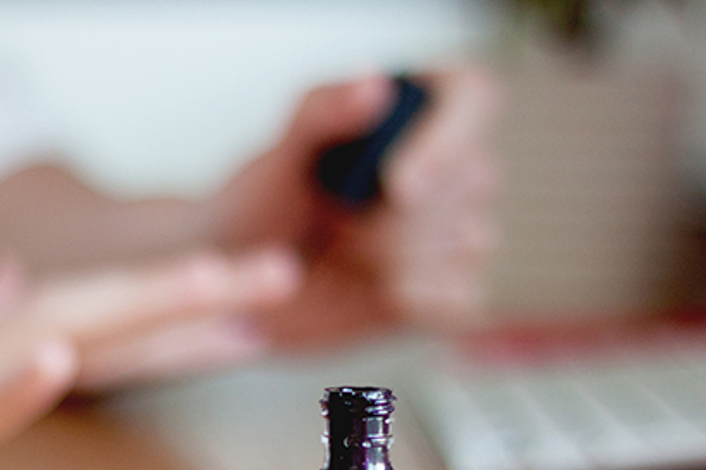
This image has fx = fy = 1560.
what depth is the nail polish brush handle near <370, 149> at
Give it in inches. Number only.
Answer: 21.8
